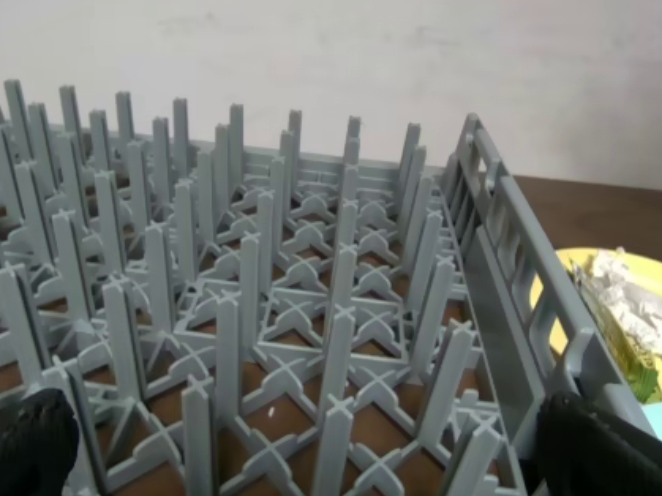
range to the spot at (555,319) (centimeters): 27.8
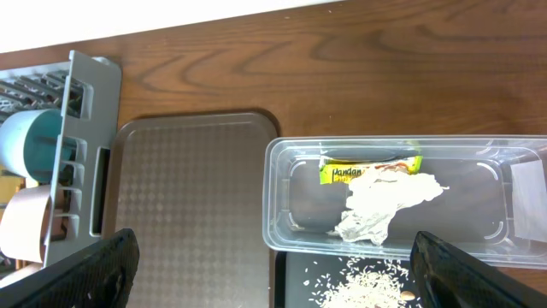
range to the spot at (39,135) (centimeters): 40.6
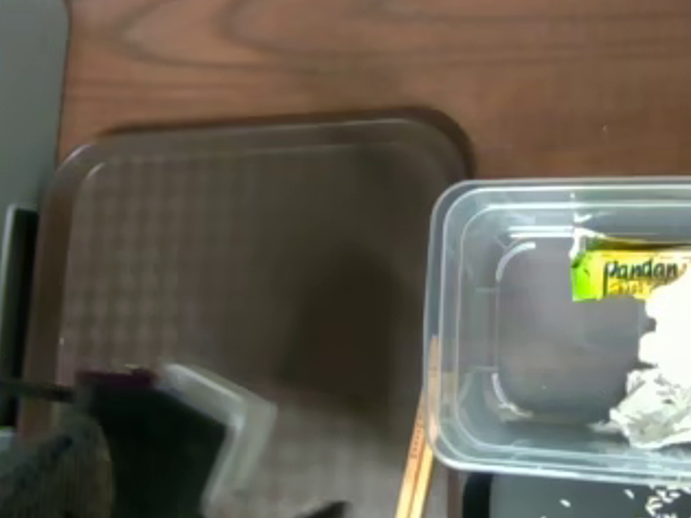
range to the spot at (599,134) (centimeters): 41.3
